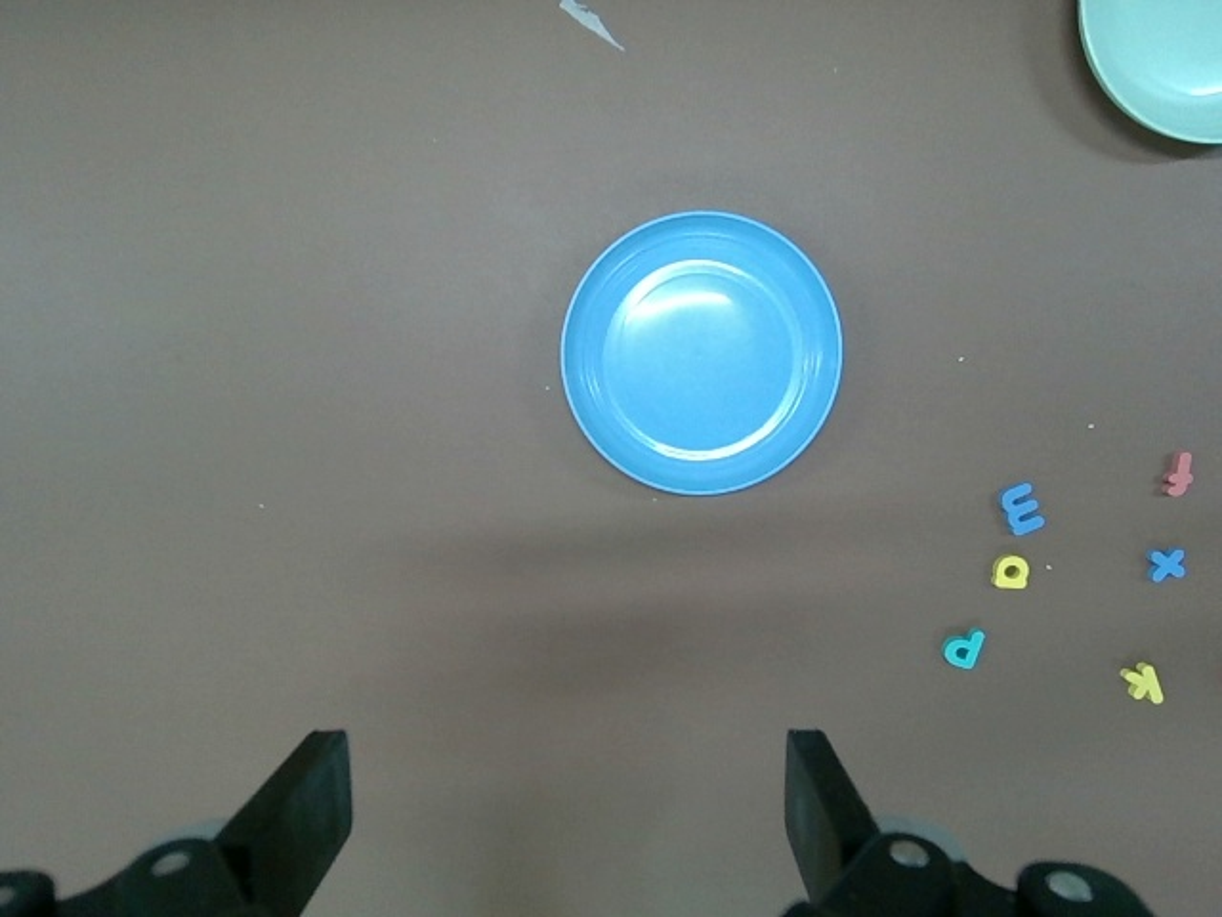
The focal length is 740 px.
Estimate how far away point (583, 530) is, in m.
0.565
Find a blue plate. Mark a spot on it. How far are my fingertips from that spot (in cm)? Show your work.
Where the fingertips would meet: at (570, 746), depth ~ 16.4 cm
Blue plate: at (701, 344), depth ~ 53.6 cm
Ahead = object depth - fingertip depth = 53.6 - 16.4 = 37.2 cm
Right of the fingertips ~ 7.2 cm
Down from the fingertips ~ -15.1 cm
Distance = sqrt(ahead**2 + right**2 + down**2) = sqrt(37.2**2 + 7.2**2 + (-15.1)**2) = 40.8 cm
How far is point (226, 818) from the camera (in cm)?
60.8
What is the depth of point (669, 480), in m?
0.540
